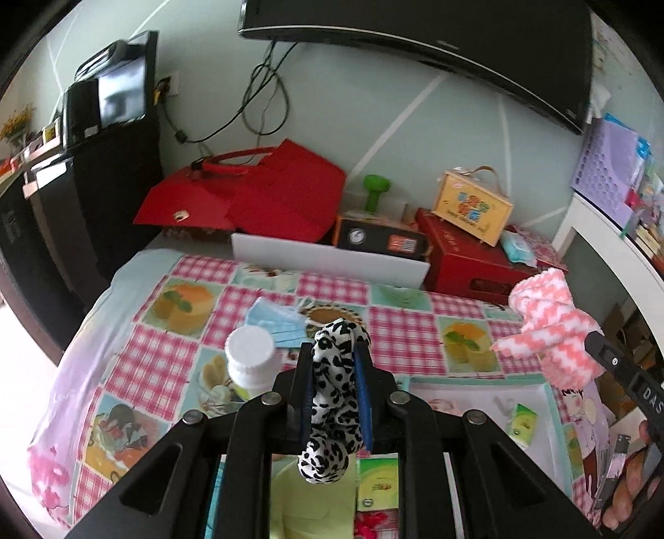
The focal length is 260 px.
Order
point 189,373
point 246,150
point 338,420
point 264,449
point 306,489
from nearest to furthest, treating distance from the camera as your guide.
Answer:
point 264,449 < point 338,420 < point 306,489 < point 189,373 < point 246,150

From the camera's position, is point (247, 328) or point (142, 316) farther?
point (142, 316)

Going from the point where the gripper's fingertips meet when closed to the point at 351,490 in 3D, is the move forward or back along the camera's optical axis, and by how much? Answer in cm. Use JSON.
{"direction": "forward", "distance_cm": 8.5}

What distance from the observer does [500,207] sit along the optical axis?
51.1 centimetres

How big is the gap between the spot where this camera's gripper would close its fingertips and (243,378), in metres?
0.147

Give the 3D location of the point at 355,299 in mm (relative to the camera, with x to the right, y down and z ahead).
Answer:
(43, 25, 435)

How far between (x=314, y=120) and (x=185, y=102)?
1.372ft

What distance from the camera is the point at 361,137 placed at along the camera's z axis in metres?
0.613

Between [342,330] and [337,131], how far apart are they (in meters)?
0.655

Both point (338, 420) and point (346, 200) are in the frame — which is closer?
point (338, 420)

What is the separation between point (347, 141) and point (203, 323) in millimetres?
583

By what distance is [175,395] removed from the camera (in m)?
0.265

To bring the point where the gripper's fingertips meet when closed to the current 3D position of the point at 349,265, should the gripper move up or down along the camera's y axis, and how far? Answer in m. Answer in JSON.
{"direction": "up", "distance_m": 0.074}

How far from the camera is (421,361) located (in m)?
0.359

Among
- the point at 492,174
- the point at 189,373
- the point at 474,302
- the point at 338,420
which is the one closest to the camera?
the point at 338,420

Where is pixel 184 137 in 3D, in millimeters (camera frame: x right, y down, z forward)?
(-459, -465, 600)

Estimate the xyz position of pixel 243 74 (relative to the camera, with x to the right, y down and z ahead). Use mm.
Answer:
(-241, -582, 491)

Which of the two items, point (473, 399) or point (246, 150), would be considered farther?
point (246, 150)

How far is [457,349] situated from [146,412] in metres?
0.479

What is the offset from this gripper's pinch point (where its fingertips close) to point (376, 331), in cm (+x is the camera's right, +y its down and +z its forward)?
(7.2, 3.7, 26.2)

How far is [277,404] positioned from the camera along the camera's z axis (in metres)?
0.077

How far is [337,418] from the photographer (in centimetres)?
11.1

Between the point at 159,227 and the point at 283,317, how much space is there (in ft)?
1.881

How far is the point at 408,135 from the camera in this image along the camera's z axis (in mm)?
592

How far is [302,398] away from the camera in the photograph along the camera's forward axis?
8.2 centimetres

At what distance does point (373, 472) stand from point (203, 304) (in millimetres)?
346

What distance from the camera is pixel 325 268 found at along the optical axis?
0.507 metres
